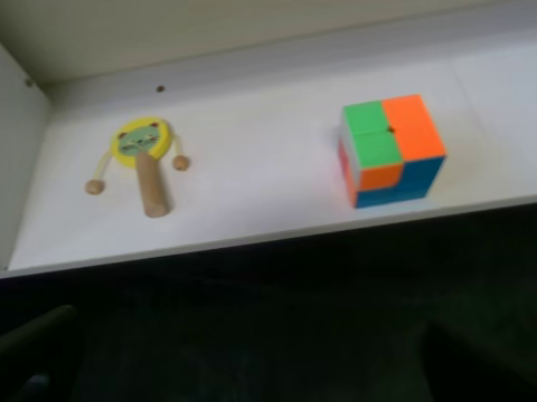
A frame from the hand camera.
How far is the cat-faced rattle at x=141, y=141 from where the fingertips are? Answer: 24.3 cm
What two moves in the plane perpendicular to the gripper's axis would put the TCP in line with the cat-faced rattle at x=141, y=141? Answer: left by 10.2 cm, then down by 2.5 cm
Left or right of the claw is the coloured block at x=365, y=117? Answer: right
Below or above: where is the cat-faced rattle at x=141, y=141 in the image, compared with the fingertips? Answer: above
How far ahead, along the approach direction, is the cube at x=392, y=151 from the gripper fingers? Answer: 13.6 cm
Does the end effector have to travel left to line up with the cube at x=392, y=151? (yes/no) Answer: no
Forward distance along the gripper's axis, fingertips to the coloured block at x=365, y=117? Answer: 16.0 cm
